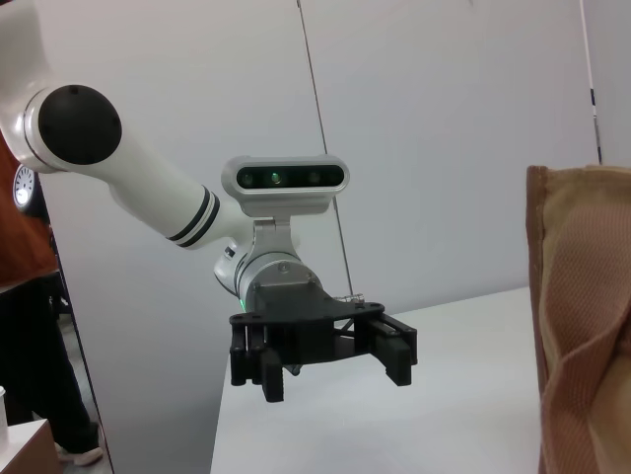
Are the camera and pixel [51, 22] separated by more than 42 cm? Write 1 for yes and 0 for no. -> 1
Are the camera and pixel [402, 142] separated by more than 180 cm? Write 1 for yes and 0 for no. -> 0
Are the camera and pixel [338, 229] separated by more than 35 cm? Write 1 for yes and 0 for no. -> 1
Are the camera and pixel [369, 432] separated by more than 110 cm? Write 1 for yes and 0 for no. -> 0
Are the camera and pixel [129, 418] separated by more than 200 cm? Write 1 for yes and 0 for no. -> 0
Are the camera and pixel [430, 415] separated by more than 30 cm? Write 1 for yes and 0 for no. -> 1
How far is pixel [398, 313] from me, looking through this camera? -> About 88.0 cm.
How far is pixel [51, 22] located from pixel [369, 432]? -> About 64.9 cm.
